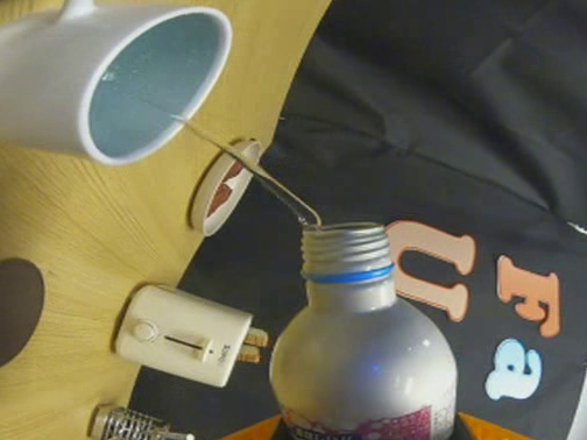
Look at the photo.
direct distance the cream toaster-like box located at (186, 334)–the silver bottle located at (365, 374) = 42 cm.
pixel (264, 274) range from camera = 82 cm.
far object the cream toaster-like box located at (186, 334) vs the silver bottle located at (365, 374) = The cream toaster-like box.
